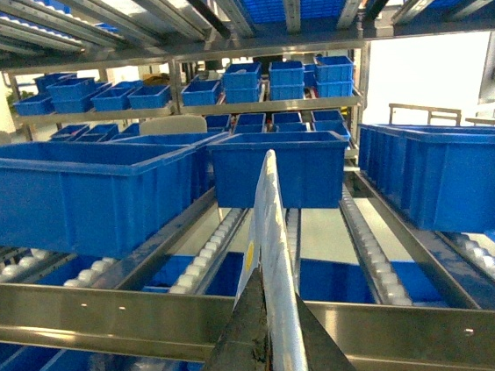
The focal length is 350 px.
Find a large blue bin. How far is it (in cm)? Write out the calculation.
Location: (310, 157)
Edge pixels: (214, 170), (342, 170)
Span in pixels = 342 - 214 = 128 px
True span ~ 30.5 cm
Distance from the camera = focal length * true span / span in pixels = 350 * 30.5 / 128 = 83.4 cm
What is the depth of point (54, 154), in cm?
97.3
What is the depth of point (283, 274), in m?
0.08
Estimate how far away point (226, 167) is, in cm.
86.1
